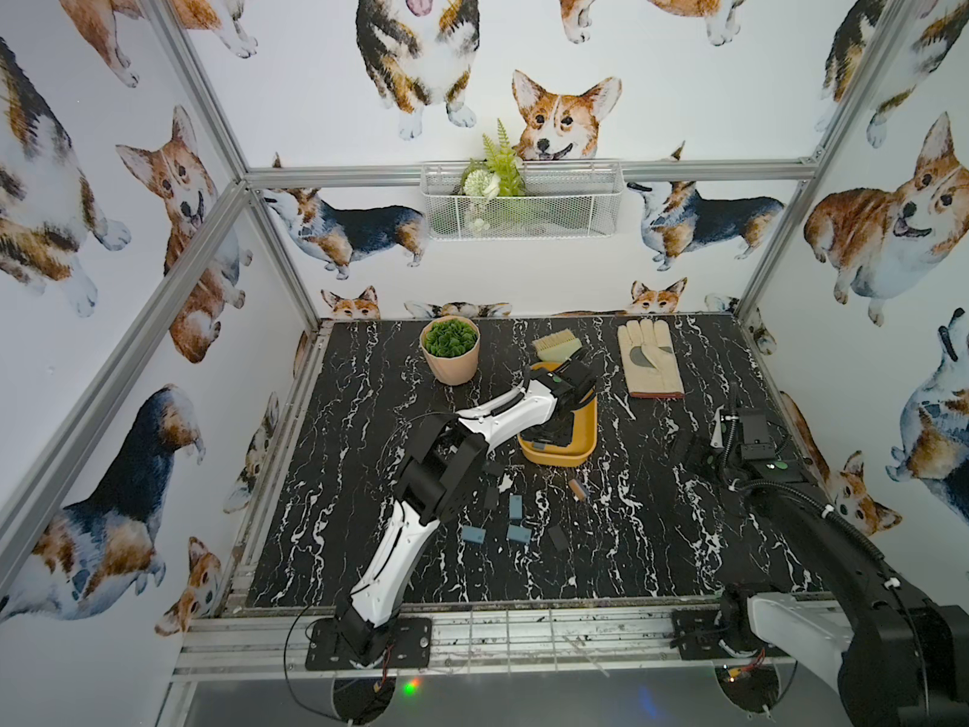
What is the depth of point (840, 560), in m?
0.483
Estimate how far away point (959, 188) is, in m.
0.685
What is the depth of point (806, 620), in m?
0.560
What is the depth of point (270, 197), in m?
0.990
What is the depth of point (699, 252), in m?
1.134
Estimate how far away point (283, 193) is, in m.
0.980
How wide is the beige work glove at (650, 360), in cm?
12.9
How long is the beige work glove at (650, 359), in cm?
24.1
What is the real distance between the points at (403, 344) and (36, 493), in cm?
75.8
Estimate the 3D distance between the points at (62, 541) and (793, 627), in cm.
90.7
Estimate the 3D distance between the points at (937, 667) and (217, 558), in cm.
105.2
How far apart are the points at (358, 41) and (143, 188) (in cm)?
42.4
